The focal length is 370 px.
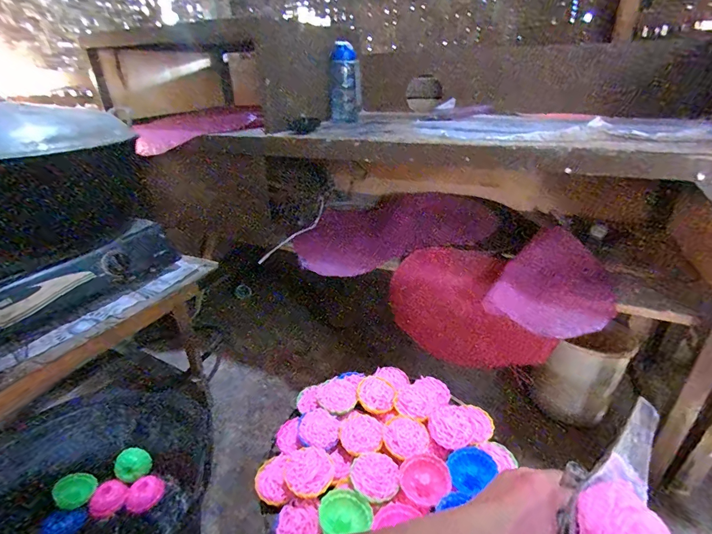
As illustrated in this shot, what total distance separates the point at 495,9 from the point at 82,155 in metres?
1.193

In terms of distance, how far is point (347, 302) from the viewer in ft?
4.247

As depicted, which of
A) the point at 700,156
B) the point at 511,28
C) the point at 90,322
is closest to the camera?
the point at 700,156

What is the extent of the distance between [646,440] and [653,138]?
54.7 centimetres

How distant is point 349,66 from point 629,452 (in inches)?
39.46

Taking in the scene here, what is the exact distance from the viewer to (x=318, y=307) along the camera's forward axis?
1294 mm

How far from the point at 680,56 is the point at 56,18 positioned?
1791 millimetres

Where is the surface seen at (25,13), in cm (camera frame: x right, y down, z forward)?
(-97.4, -74.6, 109.0)

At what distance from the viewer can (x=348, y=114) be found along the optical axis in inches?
41.79

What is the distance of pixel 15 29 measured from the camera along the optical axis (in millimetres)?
1093

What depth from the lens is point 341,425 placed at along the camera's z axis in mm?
528

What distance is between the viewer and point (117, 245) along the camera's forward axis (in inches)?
32.39

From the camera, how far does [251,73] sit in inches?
62.47

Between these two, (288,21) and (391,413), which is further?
(288,21)

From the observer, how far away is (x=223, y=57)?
1.456 meters

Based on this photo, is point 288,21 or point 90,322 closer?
point 90,322

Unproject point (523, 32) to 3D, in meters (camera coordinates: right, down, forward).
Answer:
(0.512, -0.716, 1.130)

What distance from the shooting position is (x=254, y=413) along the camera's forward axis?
1120mm

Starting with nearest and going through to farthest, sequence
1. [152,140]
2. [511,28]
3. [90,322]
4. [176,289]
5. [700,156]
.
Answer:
[700,156], [90,322], [176,289], [152,140], [511,28]

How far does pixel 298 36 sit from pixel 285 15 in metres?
0.085

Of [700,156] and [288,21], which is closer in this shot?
[700,156]

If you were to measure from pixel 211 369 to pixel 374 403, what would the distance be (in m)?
0.879

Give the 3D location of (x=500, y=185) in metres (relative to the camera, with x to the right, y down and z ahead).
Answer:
(0.465, -0.263, 1.195)
